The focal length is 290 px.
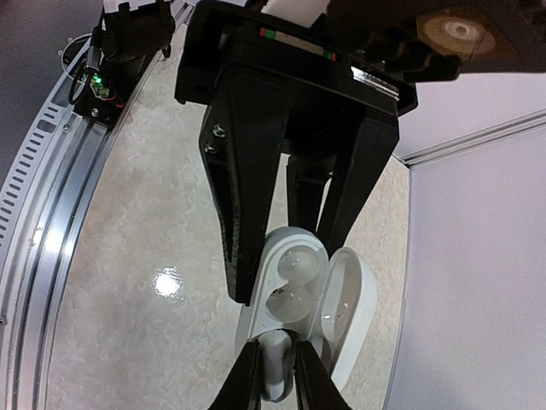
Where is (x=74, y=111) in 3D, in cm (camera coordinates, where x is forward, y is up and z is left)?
(33.0, 13.0, 28.1)

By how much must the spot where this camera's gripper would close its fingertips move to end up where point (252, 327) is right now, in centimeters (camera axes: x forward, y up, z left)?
(0.1, 1.0, 0.9)

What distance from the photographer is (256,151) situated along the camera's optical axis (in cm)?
9.0

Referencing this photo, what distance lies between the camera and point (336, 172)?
0.354 ft

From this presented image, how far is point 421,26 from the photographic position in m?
0.045

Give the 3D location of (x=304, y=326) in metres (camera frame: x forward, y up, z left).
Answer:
(0.096, -0.043, -0.011)

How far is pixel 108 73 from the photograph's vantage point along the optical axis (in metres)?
0.320

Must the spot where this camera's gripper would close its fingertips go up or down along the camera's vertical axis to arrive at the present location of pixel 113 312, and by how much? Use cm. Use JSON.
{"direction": "down", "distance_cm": 8.9}

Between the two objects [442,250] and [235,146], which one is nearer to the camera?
[235,146]

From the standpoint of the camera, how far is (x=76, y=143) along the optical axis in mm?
332

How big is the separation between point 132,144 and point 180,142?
75 mm

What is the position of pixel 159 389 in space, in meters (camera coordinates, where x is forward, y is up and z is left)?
(0.330, -0.259, 0.161)

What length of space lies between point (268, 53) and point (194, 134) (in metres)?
0.381

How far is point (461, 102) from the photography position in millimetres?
565

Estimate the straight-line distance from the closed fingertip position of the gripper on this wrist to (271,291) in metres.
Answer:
0.024

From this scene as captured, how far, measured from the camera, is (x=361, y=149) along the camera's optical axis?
10.2 cm

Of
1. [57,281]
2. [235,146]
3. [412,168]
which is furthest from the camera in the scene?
[412,168]

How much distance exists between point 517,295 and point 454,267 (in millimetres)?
181

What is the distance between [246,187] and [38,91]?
42.6 cm

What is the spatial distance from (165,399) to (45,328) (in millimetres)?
192

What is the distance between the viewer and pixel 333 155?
115 millimetres

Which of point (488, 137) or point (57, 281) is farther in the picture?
point (488, 137)

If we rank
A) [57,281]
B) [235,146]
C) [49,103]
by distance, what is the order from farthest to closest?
[49,103]
[57,281]
[235,146]

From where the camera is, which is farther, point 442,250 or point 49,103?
point 442,250

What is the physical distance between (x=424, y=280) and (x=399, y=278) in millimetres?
72

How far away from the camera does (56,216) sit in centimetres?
30.4

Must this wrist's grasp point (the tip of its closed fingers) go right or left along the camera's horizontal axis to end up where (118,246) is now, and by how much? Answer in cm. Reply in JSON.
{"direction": "left", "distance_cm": 20.8}
